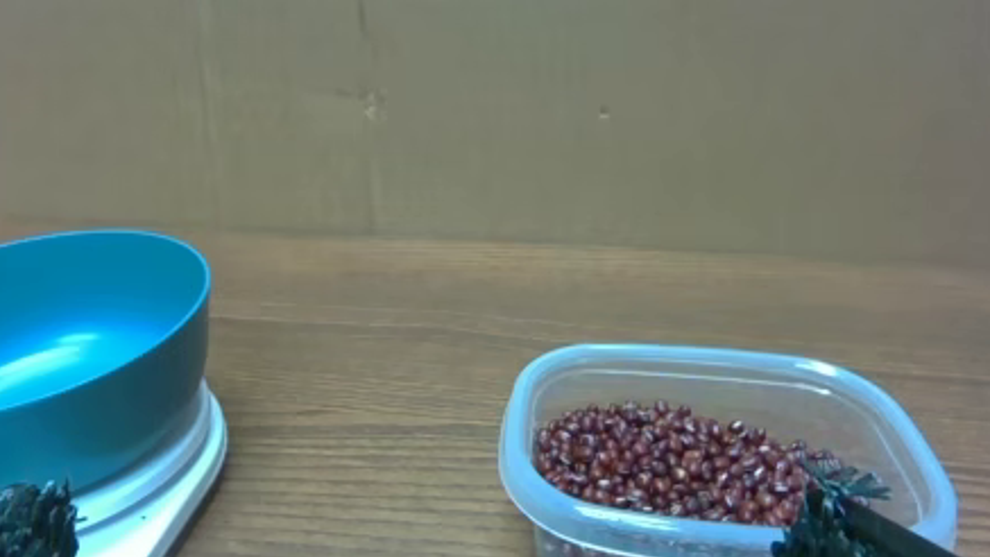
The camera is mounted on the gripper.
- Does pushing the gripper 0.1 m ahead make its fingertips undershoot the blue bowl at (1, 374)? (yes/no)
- yes
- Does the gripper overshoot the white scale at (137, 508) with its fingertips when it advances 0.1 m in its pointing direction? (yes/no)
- no
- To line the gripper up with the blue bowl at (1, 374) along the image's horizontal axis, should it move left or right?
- left
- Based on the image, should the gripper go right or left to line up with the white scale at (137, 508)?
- left
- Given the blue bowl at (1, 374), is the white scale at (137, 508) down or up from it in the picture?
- down
